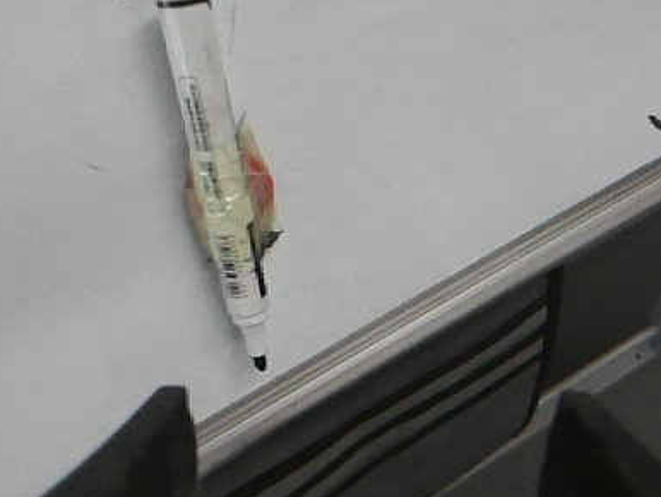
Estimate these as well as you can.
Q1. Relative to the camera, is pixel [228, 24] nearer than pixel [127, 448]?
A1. nope

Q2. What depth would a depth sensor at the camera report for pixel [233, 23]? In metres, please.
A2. 0.272

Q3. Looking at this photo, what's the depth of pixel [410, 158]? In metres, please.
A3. 0.310

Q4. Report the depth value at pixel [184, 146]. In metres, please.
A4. 0.280

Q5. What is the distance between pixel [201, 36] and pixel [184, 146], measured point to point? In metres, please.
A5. 0.047

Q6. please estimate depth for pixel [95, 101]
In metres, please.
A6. 0.266

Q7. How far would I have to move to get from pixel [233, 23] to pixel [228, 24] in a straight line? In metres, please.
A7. 0.002

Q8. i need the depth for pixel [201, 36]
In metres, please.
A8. 0.243

